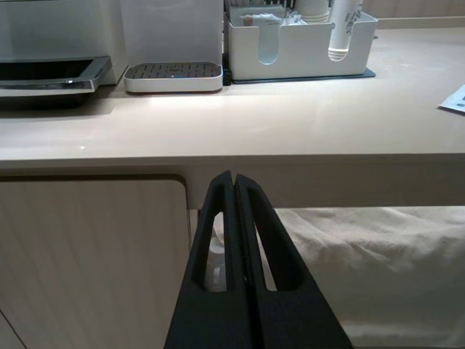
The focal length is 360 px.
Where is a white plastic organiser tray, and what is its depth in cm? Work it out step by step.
Pixel: (297, 49)
Endpoints: (301, 25), (303, 77)
Span in the image = sqrt((303 - 301)**2 + (77 - 25)**2) = 52 px
Real span ~ 9.6 cm
Depth = focal length * real span / span in the image = 360 * 9.6 / 52 = 66.5 cm
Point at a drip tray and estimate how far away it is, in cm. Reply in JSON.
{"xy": [174, 77], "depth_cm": 66.2}
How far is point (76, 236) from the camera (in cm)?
58.7
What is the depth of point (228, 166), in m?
0.50
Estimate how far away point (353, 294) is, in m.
0.82
